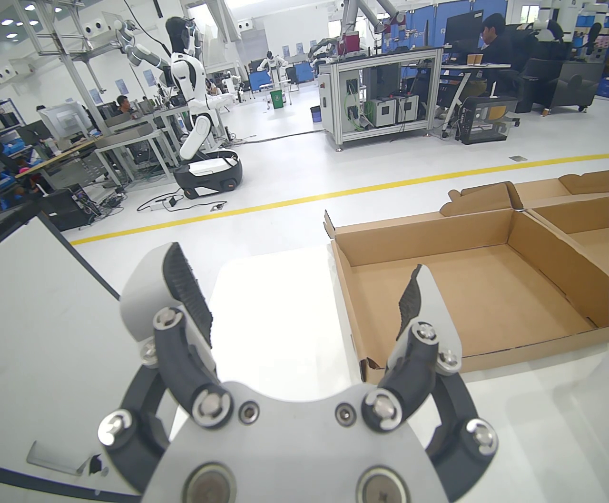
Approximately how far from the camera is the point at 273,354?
0.323 metres

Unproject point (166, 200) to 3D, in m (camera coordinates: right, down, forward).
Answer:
(-1.540, -0.642, 2.631)

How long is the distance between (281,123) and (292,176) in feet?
8.762

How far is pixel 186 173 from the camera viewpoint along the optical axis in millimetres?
2324

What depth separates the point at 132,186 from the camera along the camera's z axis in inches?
127.31

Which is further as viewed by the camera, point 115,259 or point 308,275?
point 115,259

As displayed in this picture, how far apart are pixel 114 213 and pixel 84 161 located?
1.138 metres

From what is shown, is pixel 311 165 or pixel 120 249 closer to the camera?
pixel 120 249

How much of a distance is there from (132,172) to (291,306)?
4.230 metres

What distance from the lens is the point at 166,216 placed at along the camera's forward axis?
232.9cm

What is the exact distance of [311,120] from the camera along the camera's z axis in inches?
167.02

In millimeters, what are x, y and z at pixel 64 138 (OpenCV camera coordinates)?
(-2974, -1480, 2662)

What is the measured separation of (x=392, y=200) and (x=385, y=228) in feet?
5.272

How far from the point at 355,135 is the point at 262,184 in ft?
4.260

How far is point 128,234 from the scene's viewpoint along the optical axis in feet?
7.176

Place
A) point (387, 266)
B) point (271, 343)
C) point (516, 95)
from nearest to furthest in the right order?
point (271, 343) < point (387, 266) < point (516, 95)

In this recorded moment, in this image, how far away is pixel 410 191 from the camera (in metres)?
1.878

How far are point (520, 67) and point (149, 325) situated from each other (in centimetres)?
401.4

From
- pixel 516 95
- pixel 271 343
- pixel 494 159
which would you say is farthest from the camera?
pixel 516 95

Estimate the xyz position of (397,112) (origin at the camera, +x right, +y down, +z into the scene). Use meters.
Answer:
(1.180, -1.679, 2.607)

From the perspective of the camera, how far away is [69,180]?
2703mm

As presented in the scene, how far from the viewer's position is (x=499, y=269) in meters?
0.352

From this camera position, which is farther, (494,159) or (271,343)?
(494,159)
